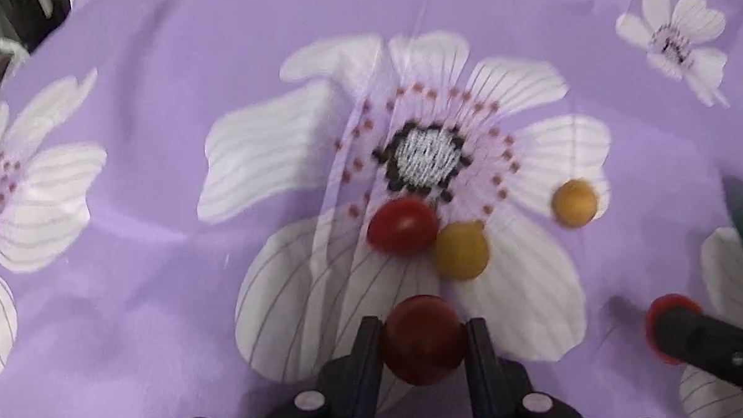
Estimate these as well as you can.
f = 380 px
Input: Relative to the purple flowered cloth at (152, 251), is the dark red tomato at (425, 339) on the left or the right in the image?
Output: right
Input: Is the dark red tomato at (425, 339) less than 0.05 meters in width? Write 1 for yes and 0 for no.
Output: 1
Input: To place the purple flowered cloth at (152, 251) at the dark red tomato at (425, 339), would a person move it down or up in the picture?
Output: down
